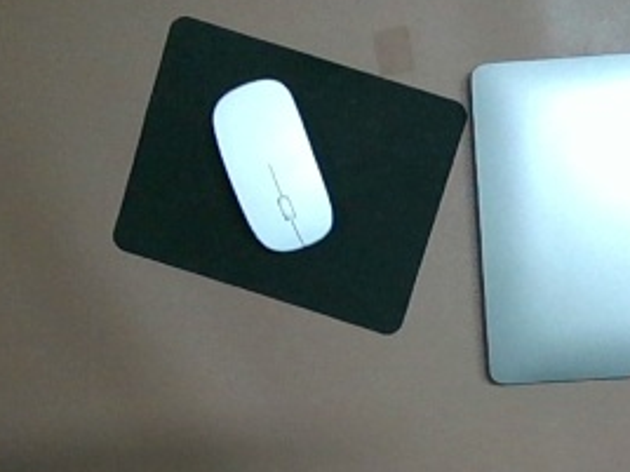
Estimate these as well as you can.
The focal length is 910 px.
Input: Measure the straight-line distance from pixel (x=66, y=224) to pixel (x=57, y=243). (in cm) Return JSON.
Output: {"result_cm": 1.5}
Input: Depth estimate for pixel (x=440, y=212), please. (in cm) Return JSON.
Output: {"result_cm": 60.7}
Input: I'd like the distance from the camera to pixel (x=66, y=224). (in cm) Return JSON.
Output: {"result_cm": 65.2}
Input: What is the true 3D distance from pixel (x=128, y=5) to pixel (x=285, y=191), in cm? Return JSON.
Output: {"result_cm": 16.4}
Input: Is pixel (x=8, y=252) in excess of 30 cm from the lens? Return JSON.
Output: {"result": true}
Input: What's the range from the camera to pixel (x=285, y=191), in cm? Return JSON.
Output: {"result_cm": 60.4}
